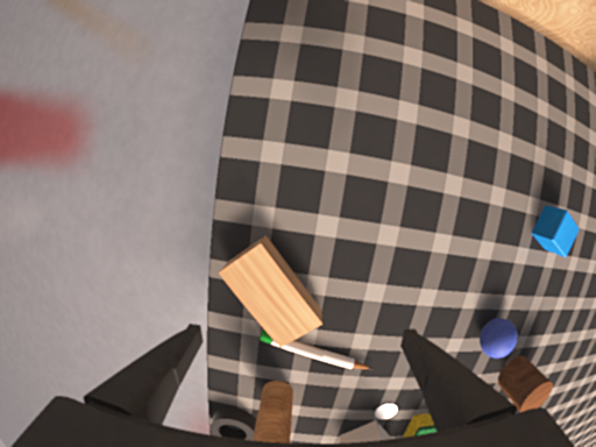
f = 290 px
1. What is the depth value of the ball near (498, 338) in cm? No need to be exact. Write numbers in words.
twenty centimetres
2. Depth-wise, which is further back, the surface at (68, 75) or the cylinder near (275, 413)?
the surface at (68, 75)
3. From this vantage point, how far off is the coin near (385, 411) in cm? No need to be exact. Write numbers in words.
twenty-five centimetres
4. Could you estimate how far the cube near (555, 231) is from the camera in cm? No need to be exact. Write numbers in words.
eighteen centimetres
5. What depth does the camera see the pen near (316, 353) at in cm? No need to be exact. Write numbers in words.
twenty-three centimetres
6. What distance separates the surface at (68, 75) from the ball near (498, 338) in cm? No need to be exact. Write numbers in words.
one hundred sixty-four centimetres
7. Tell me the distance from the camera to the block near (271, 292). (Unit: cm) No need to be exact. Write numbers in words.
twenty centimetres
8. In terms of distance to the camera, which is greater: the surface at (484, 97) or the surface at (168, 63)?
the surface at (168, 63)
